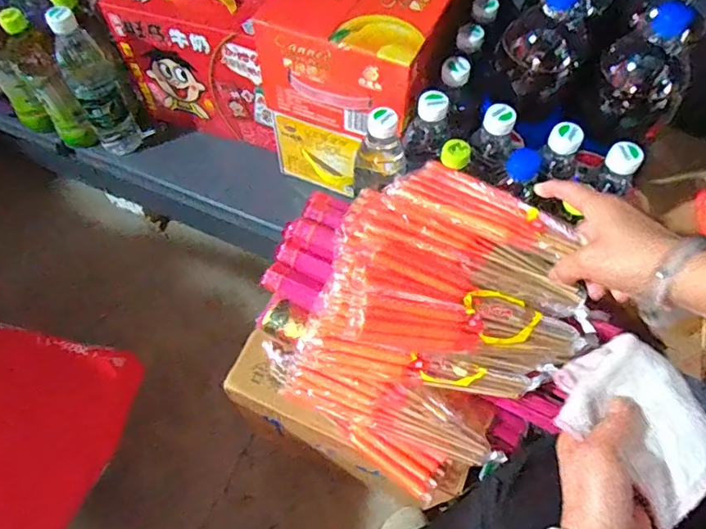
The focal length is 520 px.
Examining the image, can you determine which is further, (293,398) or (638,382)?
(293,398)

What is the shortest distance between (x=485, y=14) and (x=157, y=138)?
573 millimetres

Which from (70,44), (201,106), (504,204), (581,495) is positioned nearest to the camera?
(581,495)

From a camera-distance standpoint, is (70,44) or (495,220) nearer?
(495,220)

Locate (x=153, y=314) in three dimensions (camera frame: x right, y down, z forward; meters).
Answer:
(-0.400, 0.100, 1.046)

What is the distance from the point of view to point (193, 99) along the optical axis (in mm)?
827

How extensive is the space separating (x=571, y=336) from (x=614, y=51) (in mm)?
306

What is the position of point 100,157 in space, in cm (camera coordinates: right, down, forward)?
(-41.9, -17.7, 86.8)

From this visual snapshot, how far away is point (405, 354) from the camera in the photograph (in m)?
0.552

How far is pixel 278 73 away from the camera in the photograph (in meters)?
0.655

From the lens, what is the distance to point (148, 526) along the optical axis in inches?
32.69

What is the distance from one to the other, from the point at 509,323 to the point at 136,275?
0.843 metres

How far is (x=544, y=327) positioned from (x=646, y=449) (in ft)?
0.540

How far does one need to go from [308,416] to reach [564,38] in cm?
50.7

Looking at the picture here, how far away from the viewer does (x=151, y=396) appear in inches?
36.75

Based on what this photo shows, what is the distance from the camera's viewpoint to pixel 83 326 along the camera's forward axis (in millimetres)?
1060

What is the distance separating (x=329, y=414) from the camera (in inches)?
23.26

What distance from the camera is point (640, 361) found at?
0.409 m

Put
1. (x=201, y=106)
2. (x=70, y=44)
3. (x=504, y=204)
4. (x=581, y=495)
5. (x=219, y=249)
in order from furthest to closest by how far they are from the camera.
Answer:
(x=219, y=249) → (x=201, y=106) → (x=70, y=44) → (x=504, y=204) → (x=581, y=495)

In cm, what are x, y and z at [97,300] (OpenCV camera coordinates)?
(-53.9, 7.7, 109.8)

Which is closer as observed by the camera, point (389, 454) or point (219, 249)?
point (389, 454)

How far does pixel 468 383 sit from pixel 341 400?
139mm

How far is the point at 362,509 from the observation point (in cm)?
82.6
